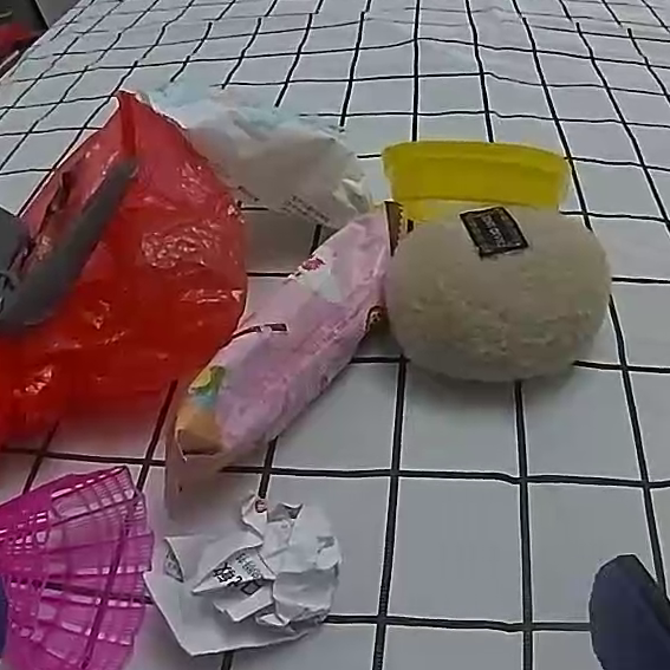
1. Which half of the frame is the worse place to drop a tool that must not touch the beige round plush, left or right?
right
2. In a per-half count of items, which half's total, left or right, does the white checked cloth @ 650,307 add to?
right
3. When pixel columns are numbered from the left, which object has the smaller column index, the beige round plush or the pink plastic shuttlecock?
the pink plastic shuttlecock
